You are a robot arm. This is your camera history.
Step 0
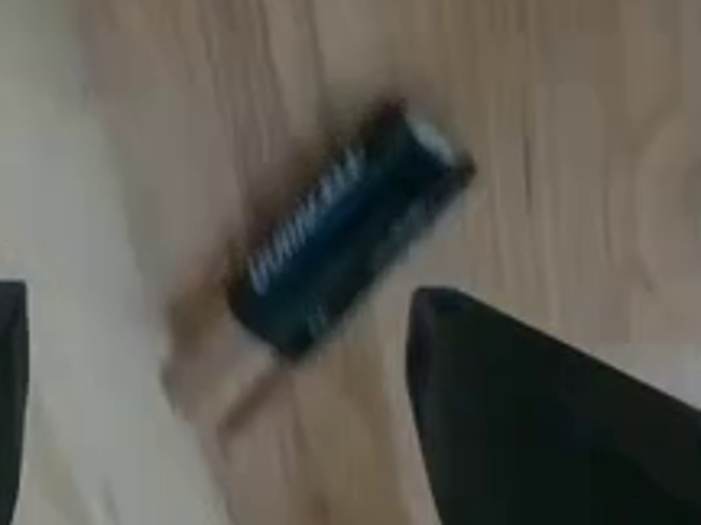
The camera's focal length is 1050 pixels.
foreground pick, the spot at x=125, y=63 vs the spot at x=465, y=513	the spot at x=465, y=513
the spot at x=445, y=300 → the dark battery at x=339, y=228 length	1 in
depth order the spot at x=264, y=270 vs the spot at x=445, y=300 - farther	the spot at x=264, y=270
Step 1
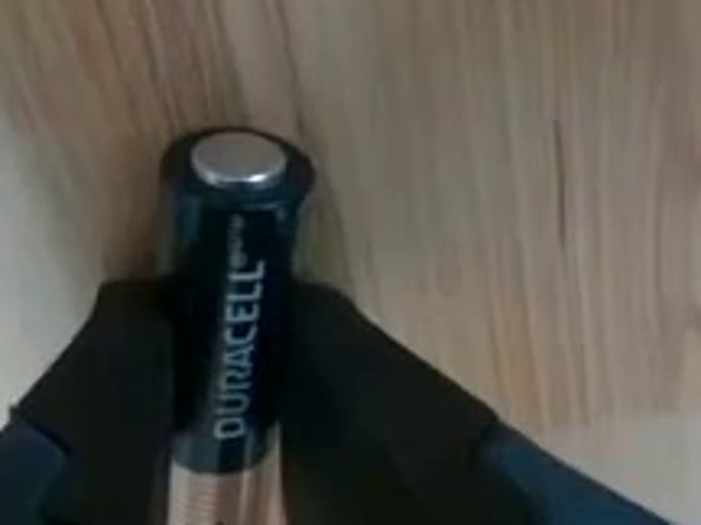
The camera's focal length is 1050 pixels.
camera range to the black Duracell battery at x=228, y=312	4 in
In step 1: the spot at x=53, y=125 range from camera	4 in
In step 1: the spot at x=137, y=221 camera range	4 in
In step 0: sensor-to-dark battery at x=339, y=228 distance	5 in
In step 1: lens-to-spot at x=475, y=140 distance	4 in
